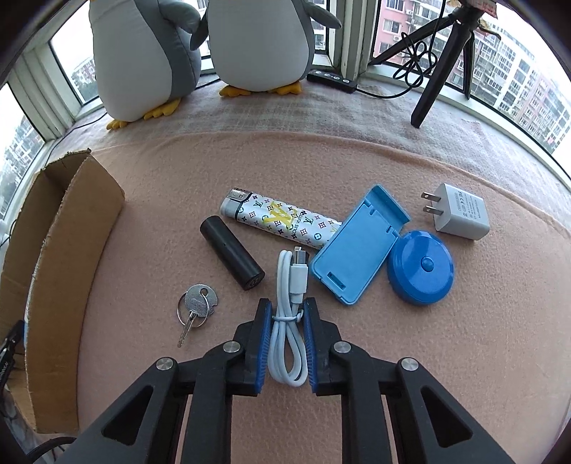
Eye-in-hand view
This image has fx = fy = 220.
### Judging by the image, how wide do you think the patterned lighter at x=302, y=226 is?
1 inch

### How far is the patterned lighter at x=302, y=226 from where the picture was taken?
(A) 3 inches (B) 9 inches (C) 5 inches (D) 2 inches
(C)

